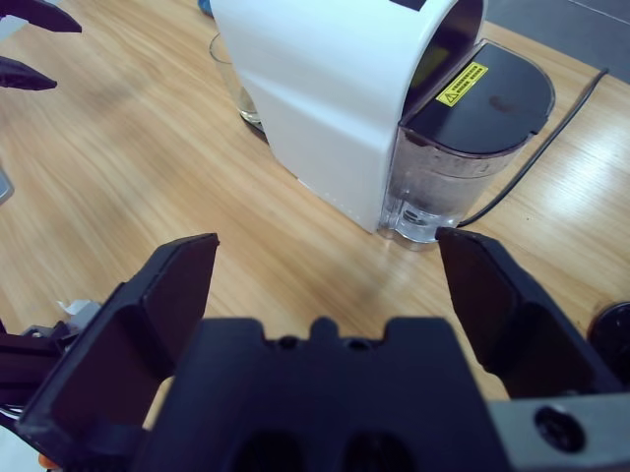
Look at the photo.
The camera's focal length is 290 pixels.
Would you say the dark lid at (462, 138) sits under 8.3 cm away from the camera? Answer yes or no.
no
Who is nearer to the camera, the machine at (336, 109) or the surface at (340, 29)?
the surface at (340, 29)
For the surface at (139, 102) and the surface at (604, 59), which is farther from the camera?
the surface at (604, 59)
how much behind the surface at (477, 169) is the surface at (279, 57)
3.8 cm
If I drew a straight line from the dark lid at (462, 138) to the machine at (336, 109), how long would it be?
9.3 cm
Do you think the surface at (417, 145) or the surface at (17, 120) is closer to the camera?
the surface at (417, 145)
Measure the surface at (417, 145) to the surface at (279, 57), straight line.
12.9 cm
